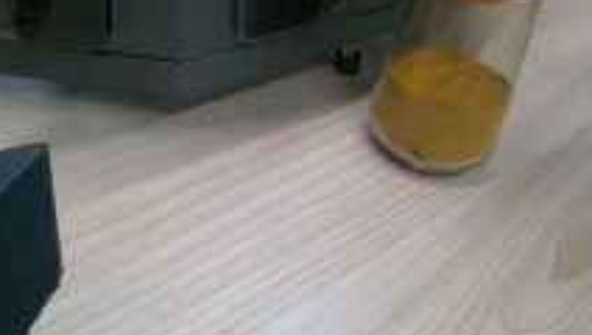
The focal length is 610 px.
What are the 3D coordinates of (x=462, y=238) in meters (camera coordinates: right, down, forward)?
(0.076, 0.032, 0.284)

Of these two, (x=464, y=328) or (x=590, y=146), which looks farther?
(x=590, y=146)

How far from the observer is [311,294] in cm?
24.3

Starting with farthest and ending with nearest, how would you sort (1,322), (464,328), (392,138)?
(392,138), (464,328), (1,322)

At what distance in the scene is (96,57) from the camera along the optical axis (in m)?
0.287

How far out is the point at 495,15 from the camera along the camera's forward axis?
0.255 meters

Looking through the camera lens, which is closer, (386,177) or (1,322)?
(1,322)

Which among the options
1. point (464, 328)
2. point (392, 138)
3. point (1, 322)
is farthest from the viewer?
point (392, 138)

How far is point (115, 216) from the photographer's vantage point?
259 mm

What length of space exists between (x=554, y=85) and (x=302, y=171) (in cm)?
22.2

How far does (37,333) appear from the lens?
8.18 inches

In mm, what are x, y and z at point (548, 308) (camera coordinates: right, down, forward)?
(103, 58, 257)

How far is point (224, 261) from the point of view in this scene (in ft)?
0.817

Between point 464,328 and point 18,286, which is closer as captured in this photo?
point 18,286

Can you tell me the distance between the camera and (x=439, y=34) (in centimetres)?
26.8

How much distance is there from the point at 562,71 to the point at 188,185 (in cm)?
30.5

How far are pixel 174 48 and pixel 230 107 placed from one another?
6.7 cm

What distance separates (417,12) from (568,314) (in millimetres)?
143

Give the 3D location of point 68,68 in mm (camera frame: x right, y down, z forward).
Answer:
(-113, -49, 293)

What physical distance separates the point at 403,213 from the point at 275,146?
0.245 feet

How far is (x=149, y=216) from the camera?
262 mm

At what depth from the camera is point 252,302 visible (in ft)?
0.769

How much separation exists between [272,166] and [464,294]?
108 millimetres
